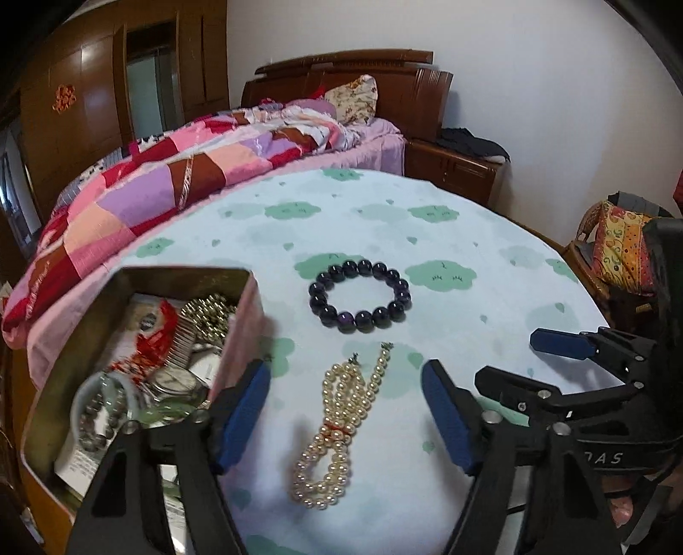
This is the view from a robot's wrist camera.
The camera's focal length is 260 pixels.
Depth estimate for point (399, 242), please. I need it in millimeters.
Point (399, 242) sits about 274 mm away.
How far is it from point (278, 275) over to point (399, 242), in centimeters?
Just about 13.1 cm.
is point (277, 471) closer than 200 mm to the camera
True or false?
True.
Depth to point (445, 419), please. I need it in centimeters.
8.4 cm, roughly.
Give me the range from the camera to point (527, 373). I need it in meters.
Point (527, 373) sits about 0.160 m away.
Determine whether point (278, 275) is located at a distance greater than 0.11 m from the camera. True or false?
True.
